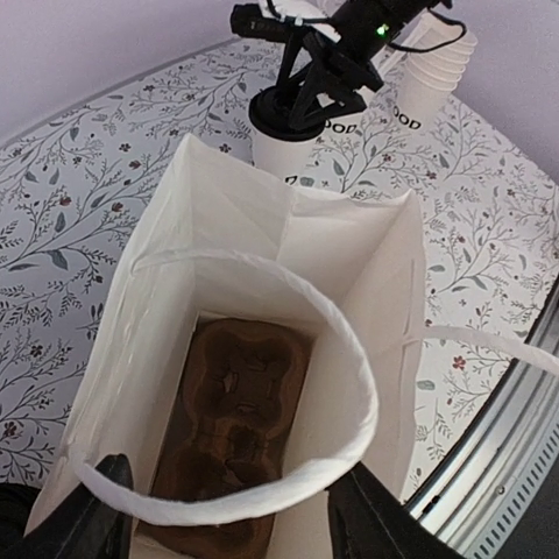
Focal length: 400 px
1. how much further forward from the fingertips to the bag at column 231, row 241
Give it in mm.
130
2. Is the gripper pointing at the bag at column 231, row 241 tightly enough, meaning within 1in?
Yes
